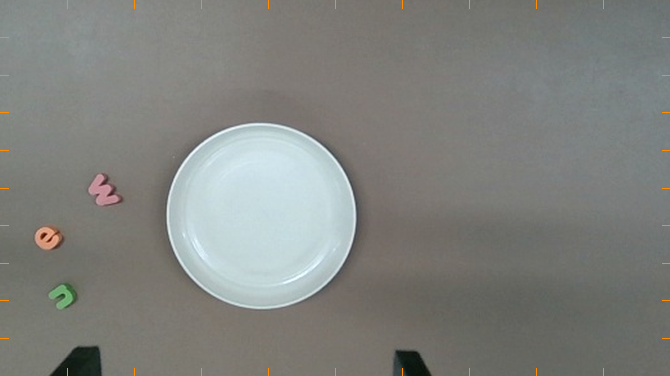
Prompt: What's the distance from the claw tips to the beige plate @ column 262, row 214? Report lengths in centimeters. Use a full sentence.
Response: Measured at the fingertips, my distance to the beige plate @ column 262, row 214 is 37.5 cm.

